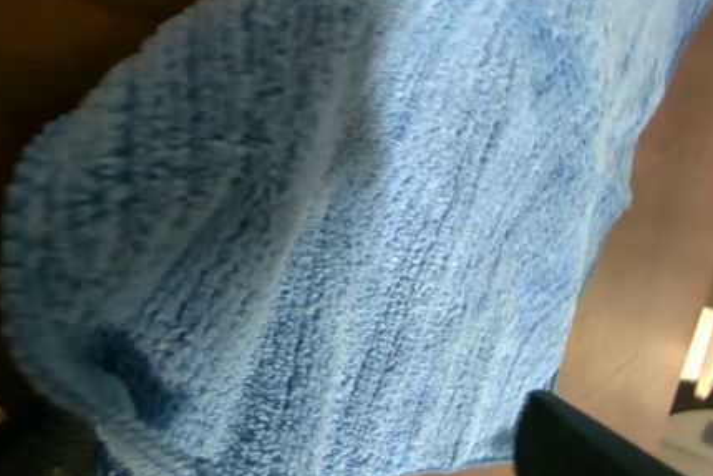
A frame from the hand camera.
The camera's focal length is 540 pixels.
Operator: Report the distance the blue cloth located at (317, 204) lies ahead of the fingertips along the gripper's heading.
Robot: 41 millimeters
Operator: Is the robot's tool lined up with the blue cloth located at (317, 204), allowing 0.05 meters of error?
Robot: yes
